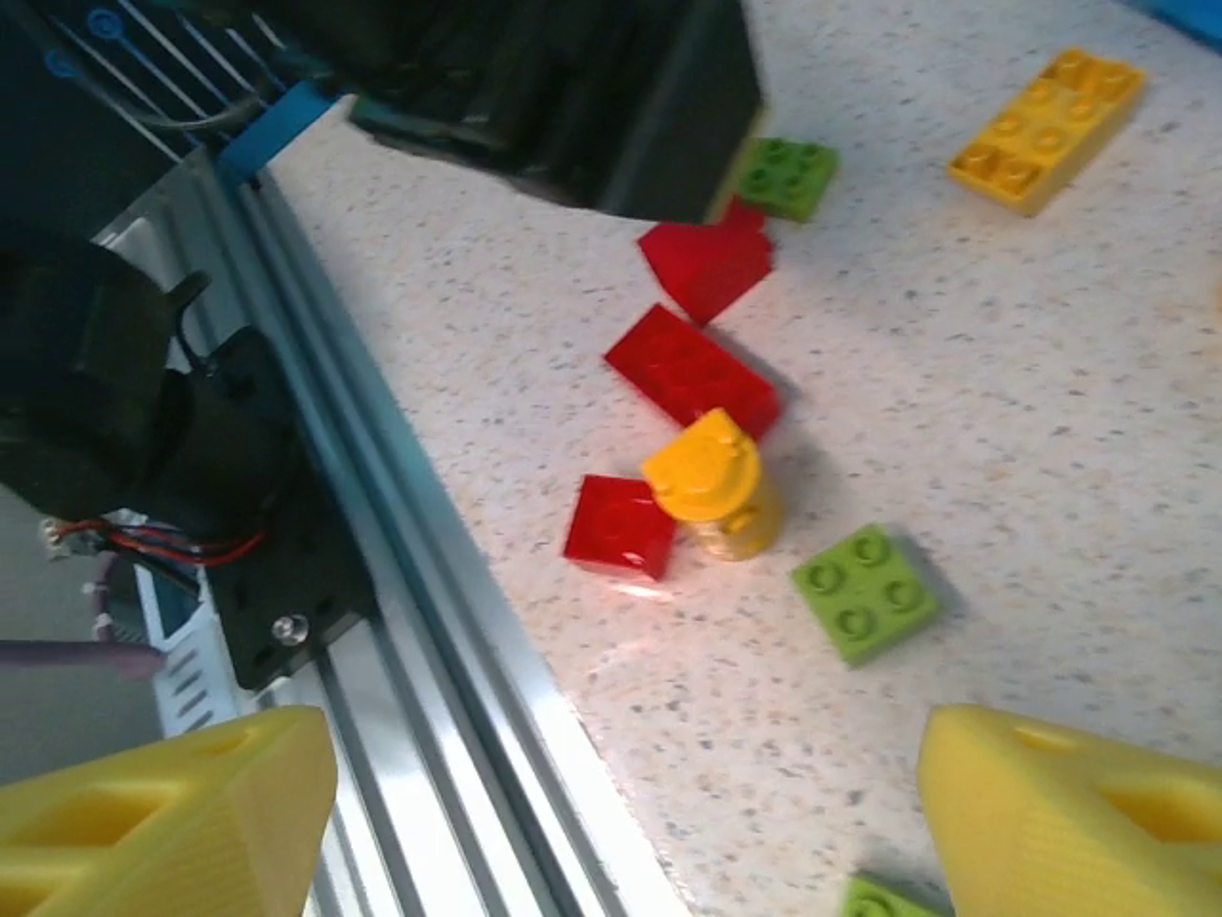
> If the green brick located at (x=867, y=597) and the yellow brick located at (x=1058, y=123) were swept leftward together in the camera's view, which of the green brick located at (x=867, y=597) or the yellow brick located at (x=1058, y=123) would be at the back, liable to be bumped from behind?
The yellow brick
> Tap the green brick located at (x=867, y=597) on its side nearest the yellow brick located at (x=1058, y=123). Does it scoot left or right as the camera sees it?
Left
